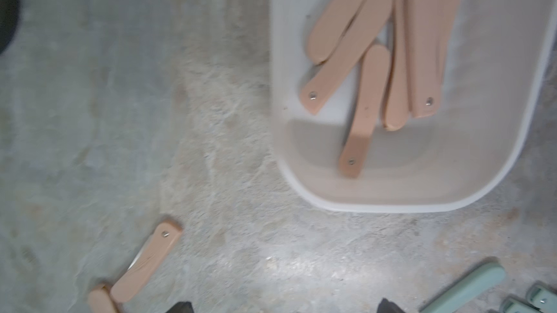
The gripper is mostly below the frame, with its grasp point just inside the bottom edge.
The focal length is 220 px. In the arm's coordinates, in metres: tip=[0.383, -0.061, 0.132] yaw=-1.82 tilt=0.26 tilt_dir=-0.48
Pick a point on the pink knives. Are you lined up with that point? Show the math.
Pink knives: at (366, 108)
Where the gripper would land: (279, 214)
Gap right in the image ~ 0.073 m
Gap up in the image ~ 0.091 m
Image right, in the arm's axes = (cos(yaw), sin(yaw)) = (cos(-1.82), sin(-1.82)) = (-0.247, -0.969)
Image up, in the arm's axes = (-sin(yaw), cos(yaw)) = (0.969, -0.247)
Move = gap right * image right + gap up * image up = 0.073 * (-0.247, -0.969) + 0.091 * (0.969, -0.247) = (0.070, -0.093) m
Goal = tip + move = (0.383, -0.061) + (0.070, -0.093) = (0.453, -0.154) m
Distance to move = sqrt(0.070**2 + (-0.093)**2) = 0.116 m
Lined up (within 0.02 m)? 0.116 >= 0.02, so no
